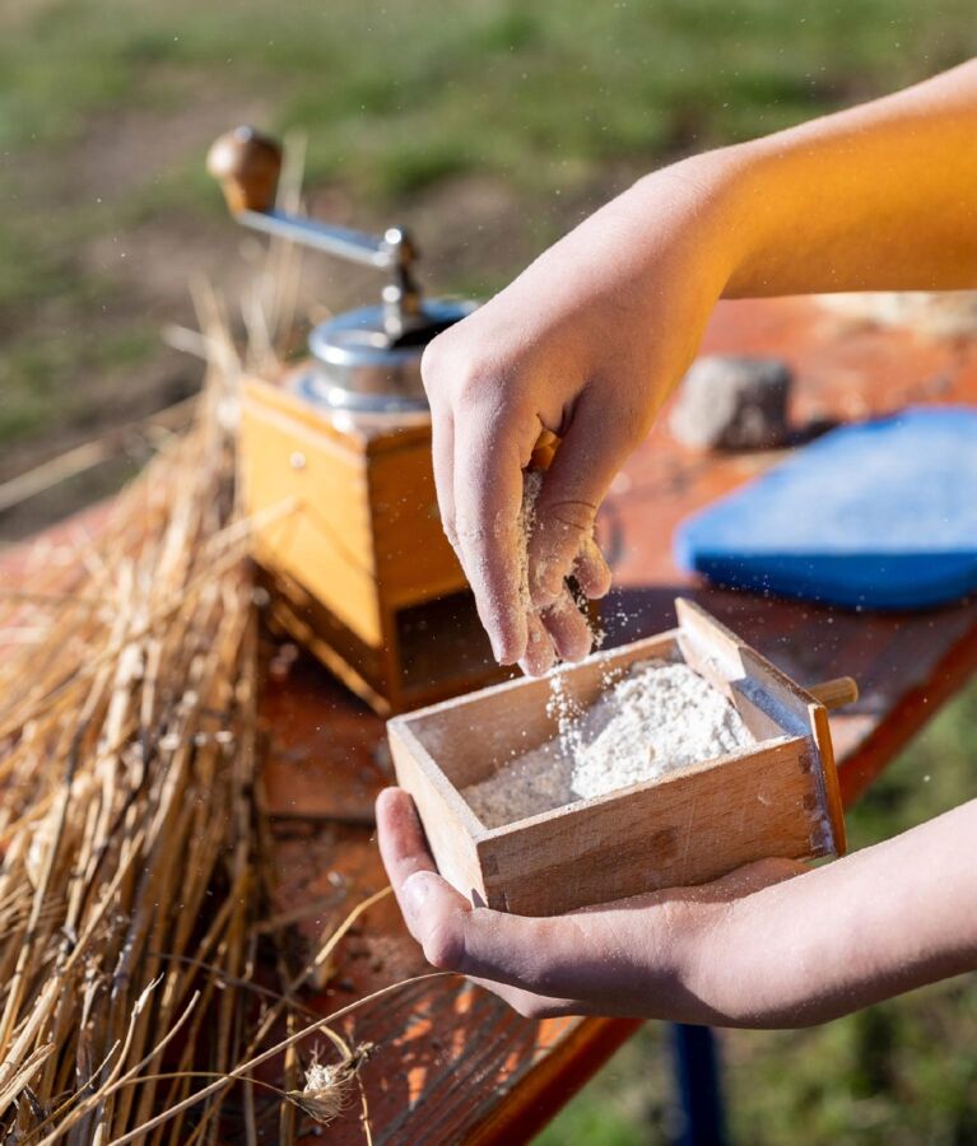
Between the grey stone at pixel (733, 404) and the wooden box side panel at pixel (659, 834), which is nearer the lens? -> wooden box side panel
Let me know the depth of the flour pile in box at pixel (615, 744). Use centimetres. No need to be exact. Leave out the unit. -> 59
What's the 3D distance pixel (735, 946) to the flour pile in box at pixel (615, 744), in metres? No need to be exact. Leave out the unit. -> 0.09
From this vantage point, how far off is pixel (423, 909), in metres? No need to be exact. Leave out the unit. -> 0.54
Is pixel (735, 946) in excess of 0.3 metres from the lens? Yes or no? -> yes
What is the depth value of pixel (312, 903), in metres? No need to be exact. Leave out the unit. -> 0.64
